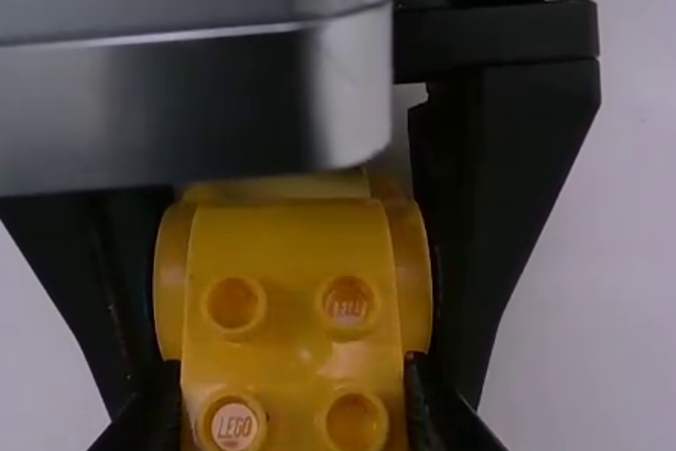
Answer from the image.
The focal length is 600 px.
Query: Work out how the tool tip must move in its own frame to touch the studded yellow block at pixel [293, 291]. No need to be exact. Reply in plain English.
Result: The studded yellow block at pixel [293, 291] is 0 millimetres left, 18 millimetres up and 3 millimetres forward.
